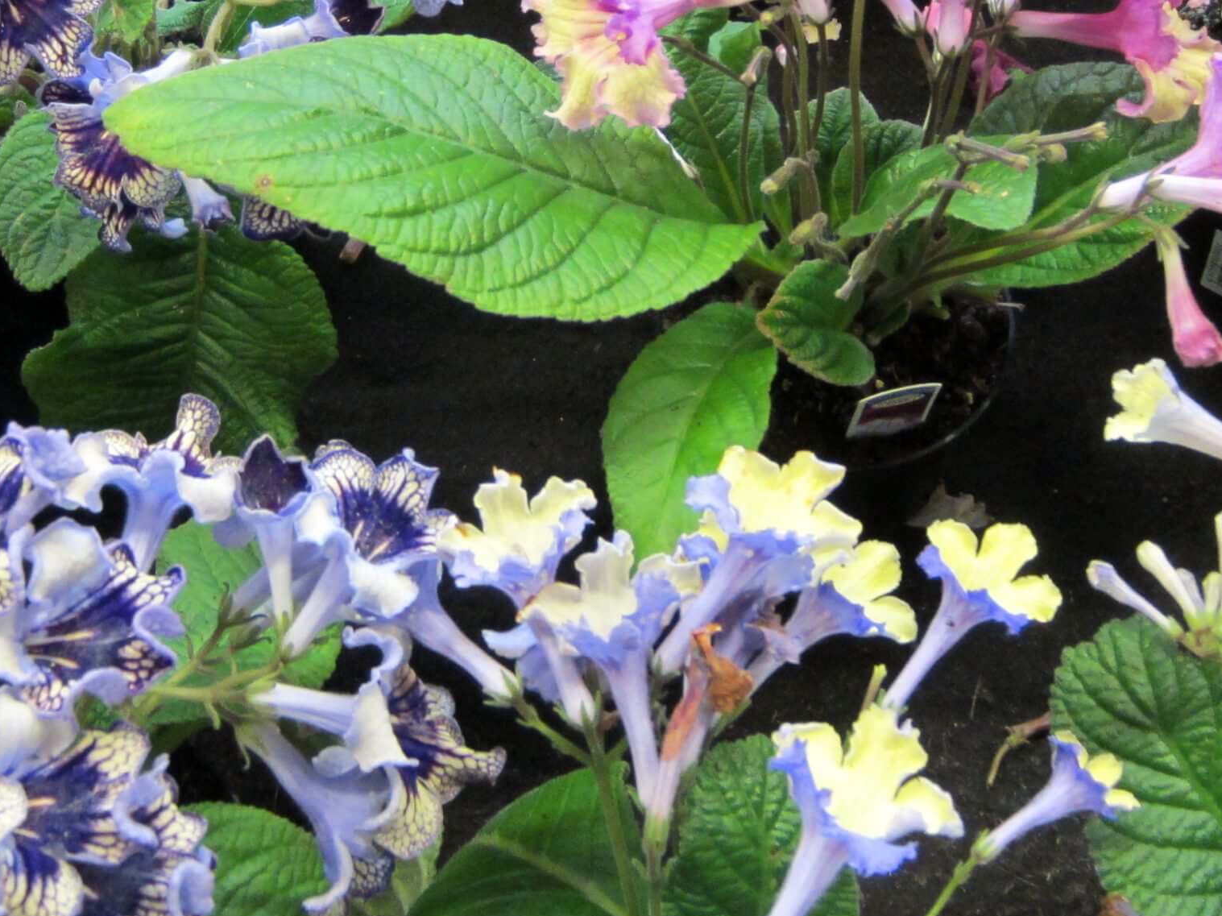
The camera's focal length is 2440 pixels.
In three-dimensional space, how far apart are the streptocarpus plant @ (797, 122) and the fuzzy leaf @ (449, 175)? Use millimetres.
120 mm
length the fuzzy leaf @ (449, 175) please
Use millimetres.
185 mm
